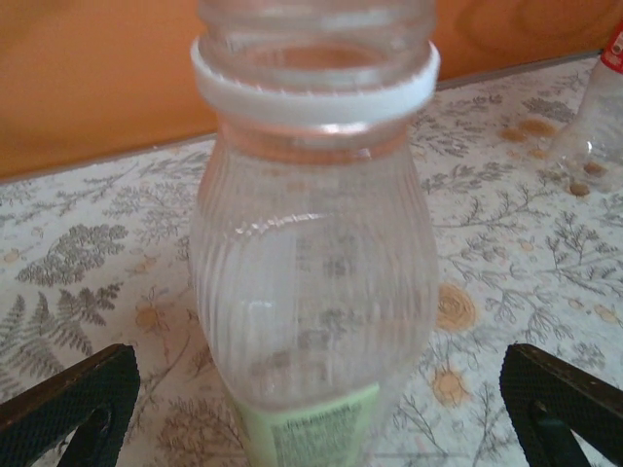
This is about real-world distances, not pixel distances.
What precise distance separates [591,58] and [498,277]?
0.528 m

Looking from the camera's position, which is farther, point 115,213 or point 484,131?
point 484,131

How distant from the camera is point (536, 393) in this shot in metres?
0.080

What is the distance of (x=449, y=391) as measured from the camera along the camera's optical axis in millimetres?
211

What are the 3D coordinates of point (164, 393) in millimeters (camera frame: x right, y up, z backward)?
(-81, -88, -207)

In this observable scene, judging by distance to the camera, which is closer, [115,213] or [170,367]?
[170,367]

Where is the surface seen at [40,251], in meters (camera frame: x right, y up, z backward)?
(-0.200, -0.014, -0.277)

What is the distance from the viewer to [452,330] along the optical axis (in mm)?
239

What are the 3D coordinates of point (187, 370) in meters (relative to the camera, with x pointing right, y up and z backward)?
(-0.071, -0.079, -0.216)

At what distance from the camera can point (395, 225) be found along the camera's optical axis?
29.7 cm

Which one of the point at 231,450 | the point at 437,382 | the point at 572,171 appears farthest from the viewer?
the point at 572,171

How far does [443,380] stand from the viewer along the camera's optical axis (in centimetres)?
21.5

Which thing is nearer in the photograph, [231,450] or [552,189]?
[231,450]

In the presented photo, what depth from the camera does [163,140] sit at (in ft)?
1.358

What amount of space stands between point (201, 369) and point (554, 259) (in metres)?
0.262

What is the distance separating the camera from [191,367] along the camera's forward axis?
0.217 m

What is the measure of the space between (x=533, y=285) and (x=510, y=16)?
0.452 metres

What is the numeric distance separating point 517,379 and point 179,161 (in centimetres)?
34.0

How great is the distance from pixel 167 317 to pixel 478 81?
1.613ft

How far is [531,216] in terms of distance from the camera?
0.318 m

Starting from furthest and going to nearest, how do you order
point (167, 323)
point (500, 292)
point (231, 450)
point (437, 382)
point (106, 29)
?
point (106, 29)
point (500, 292)
point (167, 323)
point (437, 382)
point (231, 450)

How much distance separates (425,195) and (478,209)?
45 millimetres

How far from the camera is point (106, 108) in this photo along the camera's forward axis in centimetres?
37.2
